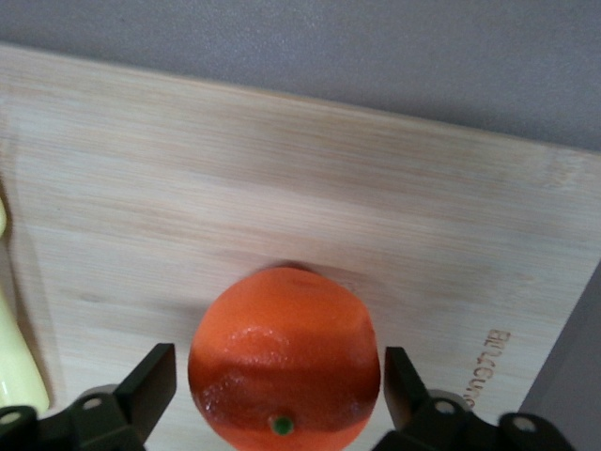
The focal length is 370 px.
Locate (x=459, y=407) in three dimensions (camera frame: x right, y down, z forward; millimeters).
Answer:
(45, 52, 105)

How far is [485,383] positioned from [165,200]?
17.9cm

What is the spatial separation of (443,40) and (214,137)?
3.81 inches

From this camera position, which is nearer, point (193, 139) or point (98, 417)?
point (98, 417)

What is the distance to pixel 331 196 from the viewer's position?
0.151m

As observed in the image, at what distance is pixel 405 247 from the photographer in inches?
6.20

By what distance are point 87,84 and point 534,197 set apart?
0.183 m

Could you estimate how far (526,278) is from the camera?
0.525 ft

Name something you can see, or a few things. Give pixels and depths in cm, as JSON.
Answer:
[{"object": "wooden cutting board", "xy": [282, 178], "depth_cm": 15.0}, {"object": "orange", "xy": [286, 358], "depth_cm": 12.0}]

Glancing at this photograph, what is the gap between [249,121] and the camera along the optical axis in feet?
0.467

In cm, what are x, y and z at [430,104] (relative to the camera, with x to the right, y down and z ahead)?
(5.2, -5.1, 14.8)

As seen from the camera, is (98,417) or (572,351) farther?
(572,351)

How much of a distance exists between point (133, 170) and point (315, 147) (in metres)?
0.077

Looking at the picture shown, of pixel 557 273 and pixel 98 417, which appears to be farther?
pixel 557 273

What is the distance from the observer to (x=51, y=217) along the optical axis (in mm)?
162

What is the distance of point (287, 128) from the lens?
142mm

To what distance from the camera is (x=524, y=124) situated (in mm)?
149

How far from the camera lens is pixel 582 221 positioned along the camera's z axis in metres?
0.149
